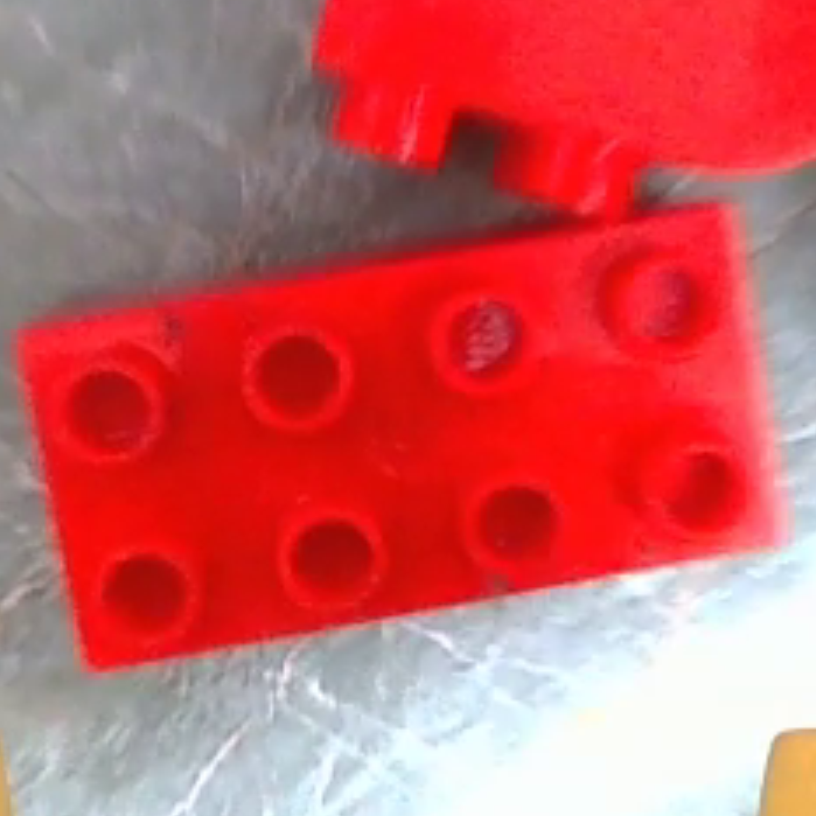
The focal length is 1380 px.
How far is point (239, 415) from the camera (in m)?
0.120
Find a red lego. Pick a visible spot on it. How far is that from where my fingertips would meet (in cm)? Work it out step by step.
Where the fingertips would meet: pixel (382, 793), depth ≈ 9.4 cm
Red lego: pixel (527, 411), depth ≈ 12.0 cm
Ahead = object depth - fingertip depth = 12.0 - 9.4 = 2.6 cm
Right of the fingertips ≈ 1.3 cm
Down from the fingertips ≈ -2.4 cm
Straight-line distance = √(ahead² + right² + down²) = √(2.6² + 1.3² + (-2.4)²) = 3.8 cm
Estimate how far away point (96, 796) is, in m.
0.143
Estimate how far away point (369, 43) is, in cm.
10.6
